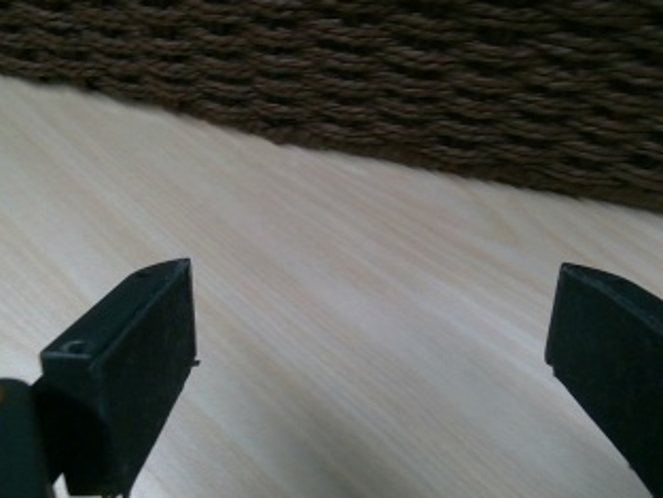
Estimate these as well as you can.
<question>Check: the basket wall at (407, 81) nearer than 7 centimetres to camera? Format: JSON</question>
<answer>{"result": false}</answer>
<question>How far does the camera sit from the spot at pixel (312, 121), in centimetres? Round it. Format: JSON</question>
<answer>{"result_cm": 20}</answer>
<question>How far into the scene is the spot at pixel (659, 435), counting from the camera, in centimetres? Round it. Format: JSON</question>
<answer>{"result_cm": 7}</answer>
